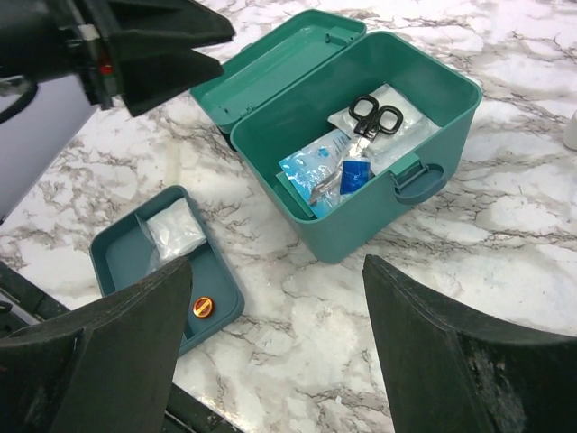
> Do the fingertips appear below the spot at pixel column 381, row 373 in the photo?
no
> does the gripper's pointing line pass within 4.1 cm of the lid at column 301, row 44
no
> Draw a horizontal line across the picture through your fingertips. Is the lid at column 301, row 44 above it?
yes
